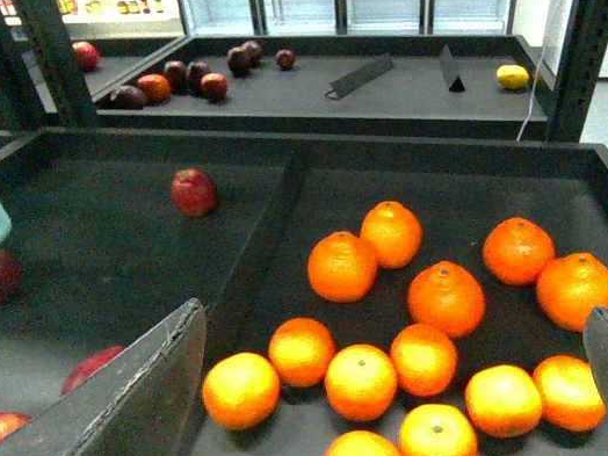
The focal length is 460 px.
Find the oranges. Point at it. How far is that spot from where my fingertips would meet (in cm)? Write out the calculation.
Where the fingertips would meet: pixel (393, 319), depth ~ 10.0 cm
Oranges: pixel (359, 380), depth ~ 47.6 cm
Forward = object depth - fingertip depth = 47.6 - 10.0 = 37.6 cm
Right of the fingertips ~ -0.5 cm
Down from the fingertips ~ 14.7 cm
Distance = sqrt(forward**2 + right**2 + down**2) = sqrt(37.6**2 + (-0.5)**2 + 14.7**2) = 40.4 cm
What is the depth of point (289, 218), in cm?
83.8
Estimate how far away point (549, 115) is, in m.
0.959
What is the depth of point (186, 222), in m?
0.834
